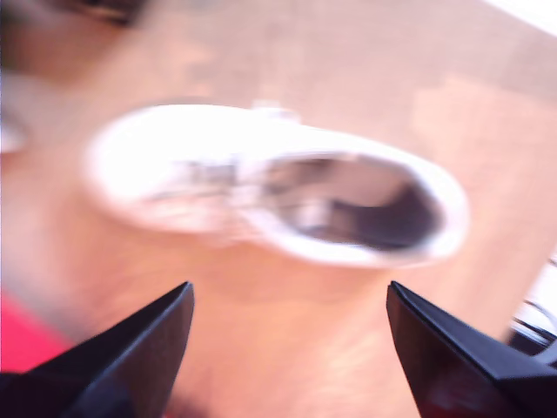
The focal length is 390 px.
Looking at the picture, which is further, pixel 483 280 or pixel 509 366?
pixel 483 280

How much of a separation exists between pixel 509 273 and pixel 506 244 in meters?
0.022

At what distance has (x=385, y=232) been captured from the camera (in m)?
0.294

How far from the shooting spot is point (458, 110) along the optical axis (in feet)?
1.016

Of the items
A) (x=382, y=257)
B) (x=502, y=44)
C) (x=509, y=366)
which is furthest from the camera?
(x=502, y=44)

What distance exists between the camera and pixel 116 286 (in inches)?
13.72

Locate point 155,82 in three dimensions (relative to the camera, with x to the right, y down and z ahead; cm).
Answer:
(-11.0, -10.9, 34.1)

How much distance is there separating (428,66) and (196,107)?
0.191 m

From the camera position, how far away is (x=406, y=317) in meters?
0.114

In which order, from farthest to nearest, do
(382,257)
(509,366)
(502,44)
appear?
(502,44), (382,257), (509,366)

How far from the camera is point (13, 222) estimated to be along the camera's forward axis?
1.183 feet

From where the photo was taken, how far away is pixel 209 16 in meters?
0.334

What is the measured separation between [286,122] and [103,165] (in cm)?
16.5

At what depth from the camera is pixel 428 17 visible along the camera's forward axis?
1.020ft

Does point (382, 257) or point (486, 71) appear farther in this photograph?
point (486, 71)

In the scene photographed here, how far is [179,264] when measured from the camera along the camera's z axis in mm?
341

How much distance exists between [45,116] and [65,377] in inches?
13.80

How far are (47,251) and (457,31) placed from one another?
15.38 inches

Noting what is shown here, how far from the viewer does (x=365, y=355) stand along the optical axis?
12.78 inches

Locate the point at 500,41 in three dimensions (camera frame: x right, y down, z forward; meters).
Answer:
(0.166, -0.128, 0.304)

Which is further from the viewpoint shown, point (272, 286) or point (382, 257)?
point (272, 286)

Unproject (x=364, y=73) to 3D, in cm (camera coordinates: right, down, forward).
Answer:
(6.4, -10.9, 31.8)

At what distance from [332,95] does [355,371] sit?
0.227 meters
